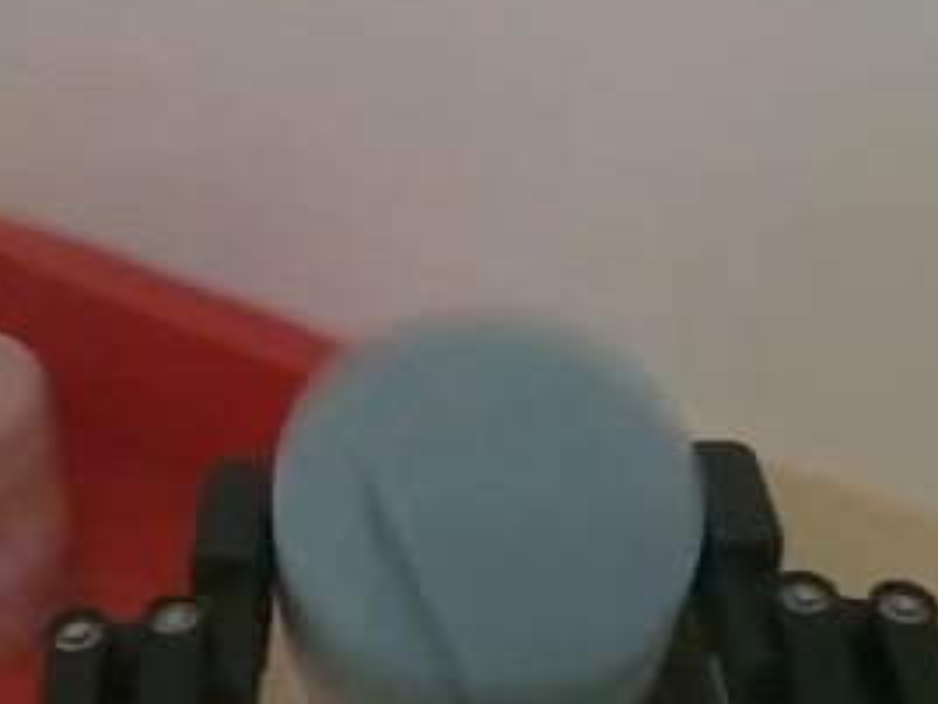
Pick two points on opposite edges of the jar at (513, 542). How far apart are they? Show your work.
Physical size ≈ 5.0 cm
Opposite edges: (274, 542), (701, 542)
Apparent size = 701 - 274 = 427 px
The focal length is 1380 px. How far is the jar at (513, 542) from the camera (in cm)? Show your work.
Depth = focal length × physical size / apparent size = 1380 × 5.0 / 427 = 16.2 cm
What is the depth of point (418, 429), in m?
0.17
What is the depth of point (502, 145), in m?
0.33
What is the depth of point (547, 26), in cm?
31.1
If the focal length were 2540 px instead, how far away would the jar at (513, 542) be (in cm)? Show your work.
Depth = focal length × physical size / apparent size = 2540 × 5.0 / 427 = 29.7 cm
